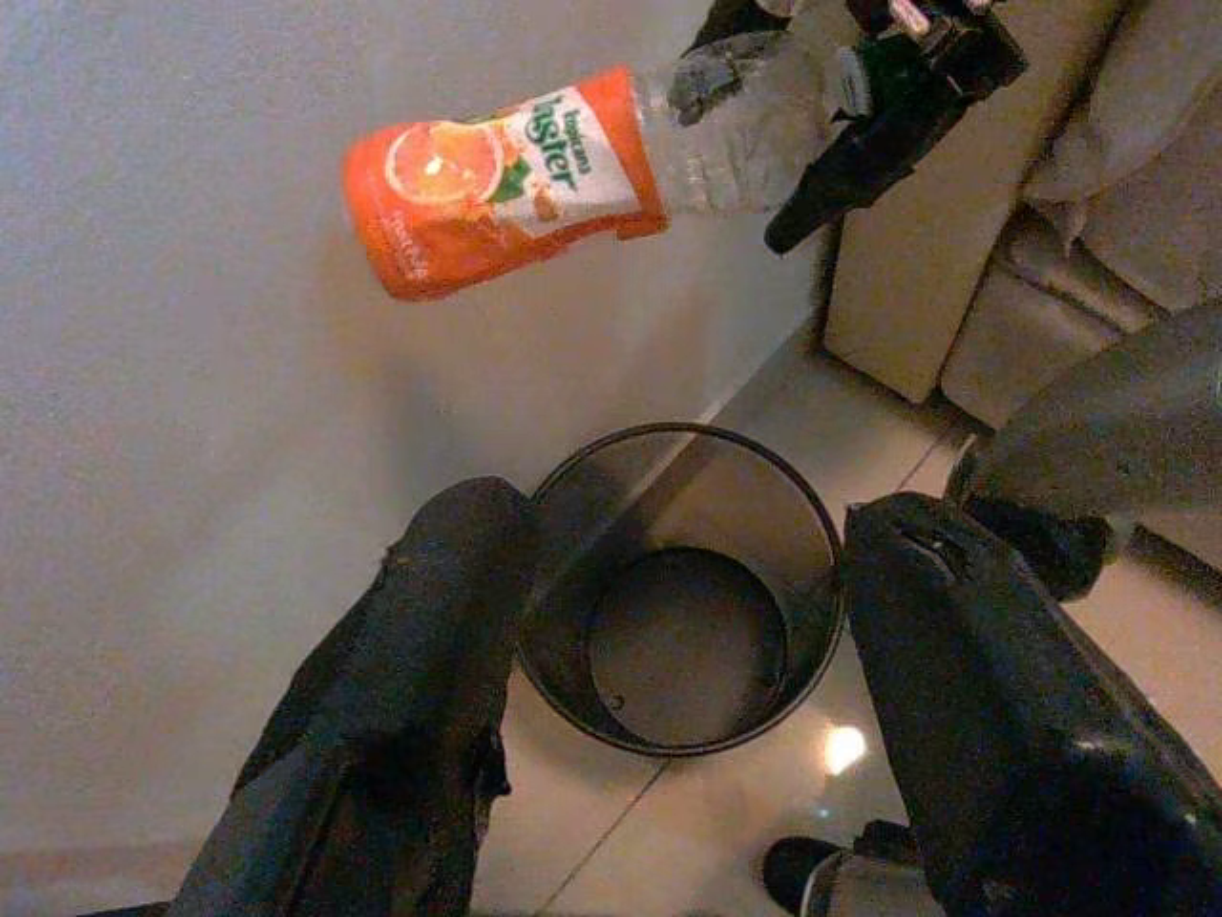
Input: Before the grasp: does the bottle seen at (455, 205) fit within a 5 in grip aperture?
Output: Yes
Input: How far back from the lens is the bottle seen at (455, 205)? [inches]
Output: About 10.3 in.
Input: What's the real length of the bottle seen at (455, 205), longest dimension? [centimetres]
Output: It comes to about 16.2 cm.
